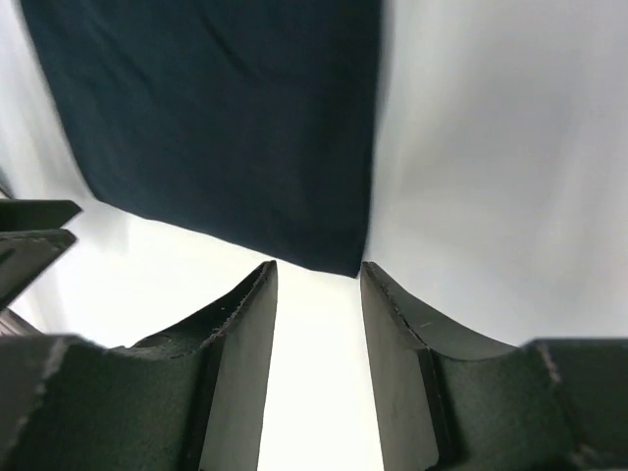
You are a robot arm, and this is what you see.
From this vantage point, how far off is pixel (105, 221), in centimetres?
32.8 cm
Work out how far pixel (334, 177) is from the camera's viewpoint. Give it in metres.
0.182 m
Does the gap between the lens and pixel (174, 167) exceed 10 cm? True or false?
true
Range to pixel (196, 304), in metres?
0.286 m
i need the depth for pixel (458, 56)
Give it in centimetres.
14.5 cm
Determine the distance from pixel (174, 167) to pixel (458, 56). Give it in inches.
7.0 in
